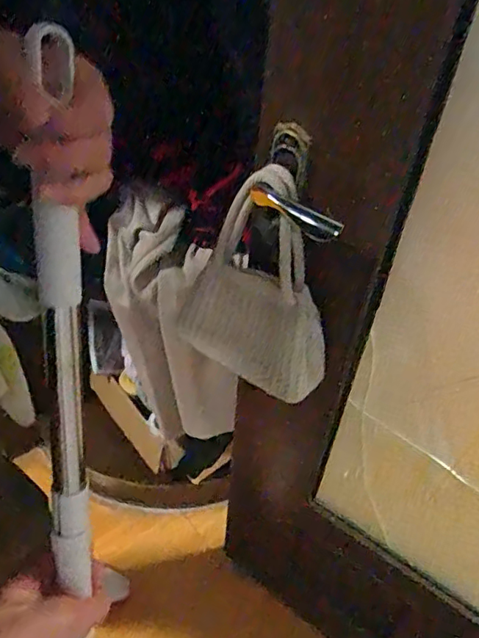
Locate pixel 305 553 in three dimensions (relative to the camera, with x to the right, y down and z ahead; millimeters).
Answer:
(136, 486, 1098)

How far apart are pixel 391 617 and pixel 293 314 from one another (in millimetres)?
774

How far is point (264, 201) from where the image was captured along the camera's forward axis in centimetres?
49.7

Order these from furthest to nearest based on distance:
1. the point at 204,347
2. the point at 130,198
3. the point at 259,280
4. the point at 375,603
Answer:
1. the point at 375,603
2. the point at 130,198
3. the point at 204,347
4. the point at 259,280

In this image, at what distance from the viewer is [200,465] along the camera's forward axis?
1.083 meters

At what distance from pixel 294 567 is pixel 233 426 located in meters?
0.414

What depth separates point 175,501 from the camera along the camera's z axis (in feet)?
3.893

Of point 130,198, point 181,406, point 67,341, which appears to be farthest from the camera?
point 181,406

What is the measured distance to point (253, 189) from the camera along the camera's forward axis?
49.2cm

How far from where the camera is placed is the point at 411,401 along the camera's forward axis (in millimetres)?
601

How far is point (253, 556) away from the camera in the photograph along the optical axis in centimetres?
113.0

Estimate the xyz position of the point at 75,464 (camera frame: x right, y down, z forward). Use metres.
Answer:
(-0.125, 0.111, 0.405)

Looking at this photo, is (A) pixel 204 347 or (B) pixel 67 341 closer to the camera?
(B) pixel 67 341

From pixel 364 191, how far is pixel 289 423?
417 mm

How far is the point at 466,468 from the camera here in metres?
0.594

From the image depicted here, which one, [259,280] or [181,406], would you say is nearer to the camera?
[259,280]

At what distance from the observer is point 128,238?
2.503ft

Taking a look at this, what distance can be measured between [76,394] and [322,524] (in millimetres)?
834

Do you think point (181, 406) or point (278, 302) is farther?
point (181, 406)

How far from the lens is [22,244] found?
33.9 cm

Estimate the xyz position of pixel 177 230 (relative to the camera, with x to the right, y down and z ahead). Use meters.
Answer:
(-0.090, -0.128, 0.773)

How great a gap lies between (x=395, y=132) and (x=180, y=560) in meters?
1.053

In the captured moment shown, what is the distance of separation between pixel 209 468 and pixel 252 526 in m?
0.177
